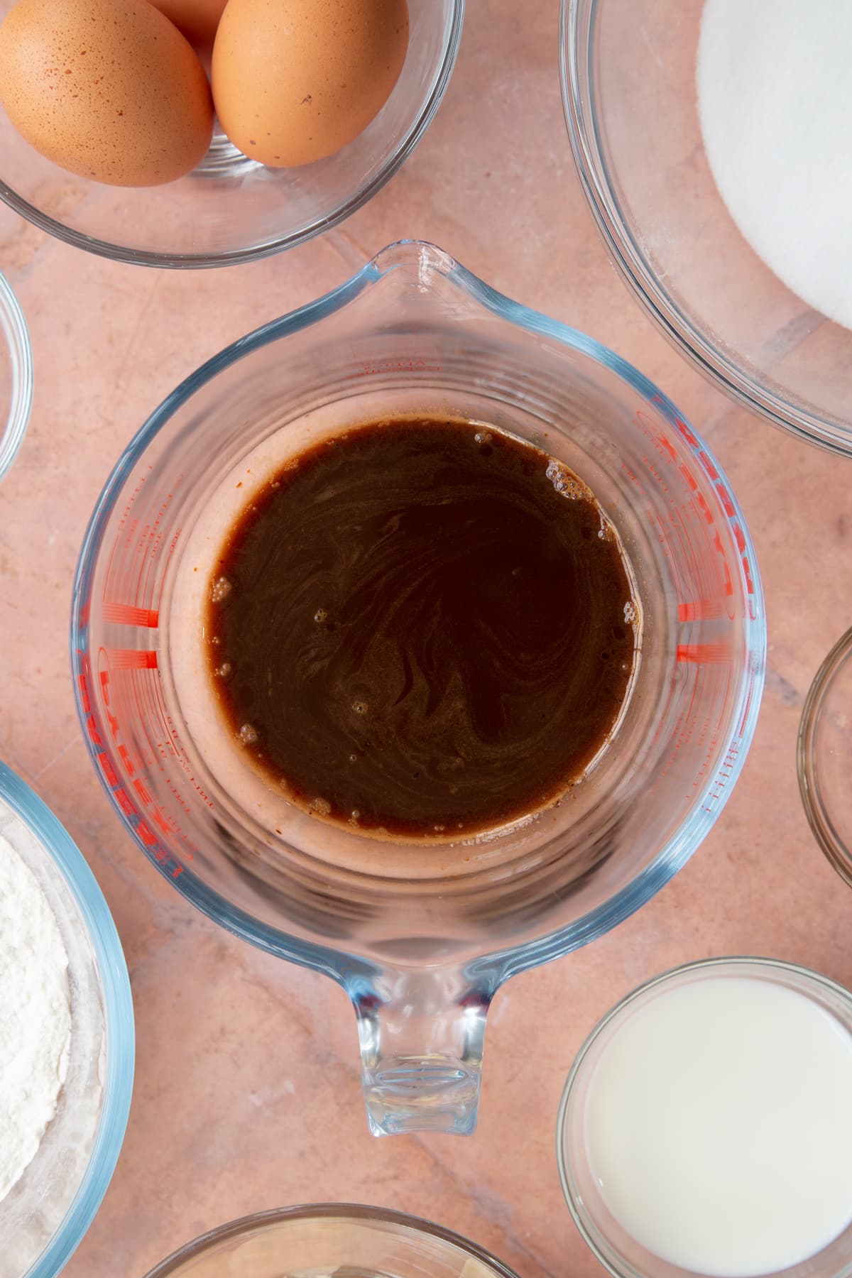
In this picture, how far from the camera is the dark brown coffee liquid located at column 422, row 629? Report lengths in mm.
approximately 347 mm
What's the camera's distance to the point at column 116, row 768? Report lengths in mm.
approximately 323 mm
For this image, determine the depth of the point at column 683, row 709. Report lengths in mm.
approximately 341 mm
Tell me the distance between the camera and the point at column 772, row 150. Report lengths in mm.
approximately 342 mm
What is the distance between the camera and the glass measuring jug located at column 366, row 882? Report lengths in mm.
approximately 355 mm
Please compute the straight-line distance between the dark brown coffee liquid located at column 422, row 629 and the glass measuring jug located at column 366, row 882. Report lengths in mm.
approximately 60 mm
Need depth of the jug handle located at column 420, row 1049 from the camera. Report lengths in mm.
approximately 317 mm
